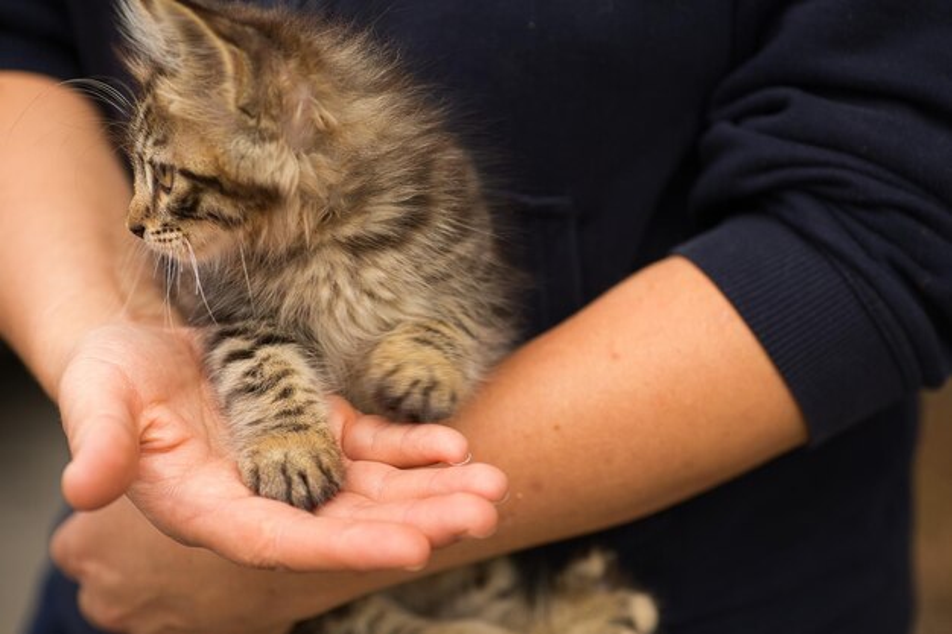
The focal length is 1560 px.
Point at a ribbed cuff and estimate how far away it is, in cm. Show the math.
Pixel: (800, 320)
Edge pixels: (724, 222), (873, 411)
Size in pixels = sqrt((873 - 724)**2 + (411 - 222)**2) = 241 px
True size ~ 8.8 cm
Distance = focal length * true size / size in pixels = 1560 * 8.8 / 241 = 57.0 cm
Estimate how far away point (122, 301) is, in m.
0.61
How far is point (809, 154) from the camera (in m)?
0.57
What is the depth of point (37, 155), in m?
0.62
